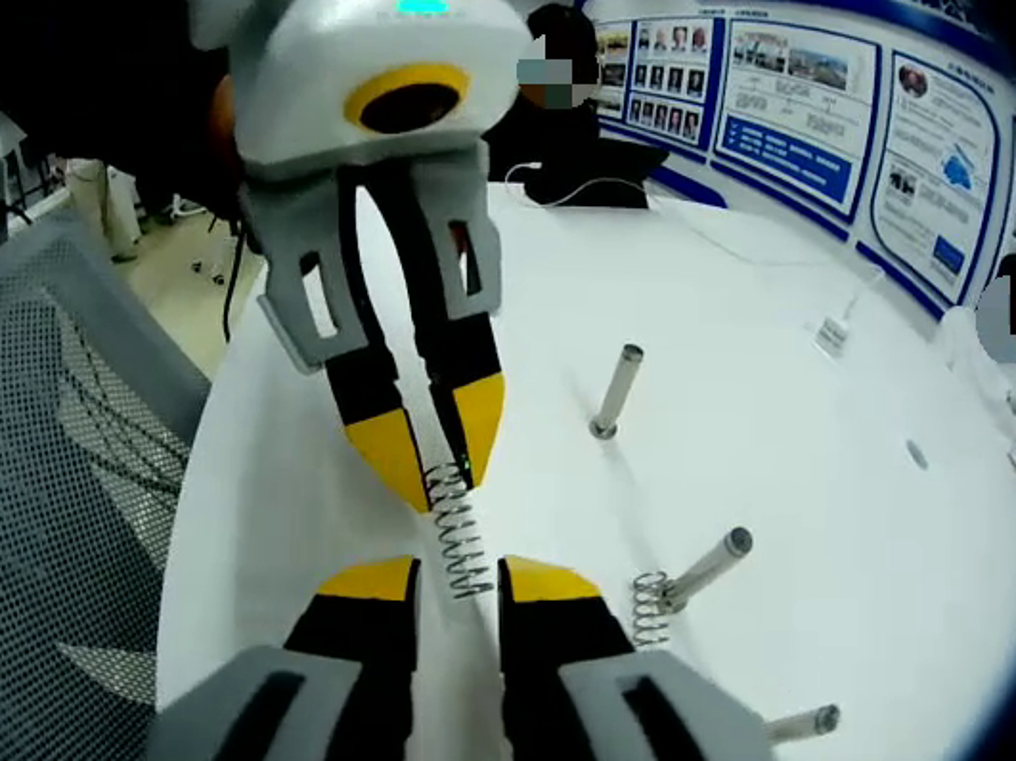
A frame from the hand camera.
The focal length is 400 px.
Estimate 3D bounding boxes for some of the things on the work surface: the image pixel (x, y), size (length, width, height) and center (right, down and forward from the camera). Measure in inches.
silver metal rod: [737, 543]; [0.5, 0.4, 2.3]; [3.1, 3.1, 5.4] in

